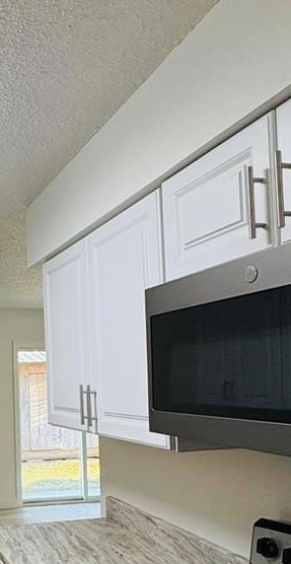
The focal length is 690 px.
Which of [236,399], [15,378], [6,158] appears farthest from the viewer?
[15,378]

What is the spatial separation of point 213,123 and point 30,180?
1466 millimetres

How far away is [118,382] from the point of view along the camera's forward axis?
91.4 inches

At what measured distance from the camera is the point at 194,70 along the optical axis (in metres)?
1.84

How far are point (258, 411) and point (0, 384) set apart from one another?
7.30 metres

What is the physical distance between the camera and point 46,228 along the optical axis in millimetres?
3149

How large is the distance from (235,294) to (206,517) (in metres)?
1.13

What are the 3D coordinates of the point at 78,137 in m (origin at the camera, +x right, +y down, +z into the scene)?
(-0.24, -0.51, 2.57)

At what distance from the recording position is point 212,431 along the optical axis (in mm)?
1513

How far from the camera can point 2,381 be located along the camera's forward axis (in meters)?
8.31

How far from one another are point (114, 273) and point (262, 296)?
3.54 feet

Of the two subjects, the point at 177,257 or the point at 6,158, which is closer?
the point at 177,257

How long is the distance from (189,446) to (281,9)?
105cm

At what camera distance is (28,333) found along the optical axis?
8471mm

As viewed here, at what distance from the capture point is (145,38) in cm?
189

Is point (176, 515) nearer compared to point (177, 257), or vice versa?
point (177, 257)

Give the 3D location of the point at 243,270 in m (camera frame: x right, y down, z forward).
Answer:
(0.19, -0.02, 1.40)

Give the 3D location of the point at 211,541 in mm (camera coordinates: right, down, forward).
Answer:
(221, 856, 2236)

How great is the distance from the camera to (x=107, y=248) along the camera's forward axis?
245 cm

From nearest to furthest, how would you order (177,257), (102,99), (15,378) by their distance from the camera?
(177,257), (102,99), (15,378)

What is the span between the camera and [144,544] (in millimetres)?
2648

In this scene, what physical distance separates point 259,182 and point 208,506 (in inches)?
47.7

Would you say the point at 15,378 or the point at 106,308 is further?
the point at 15,378
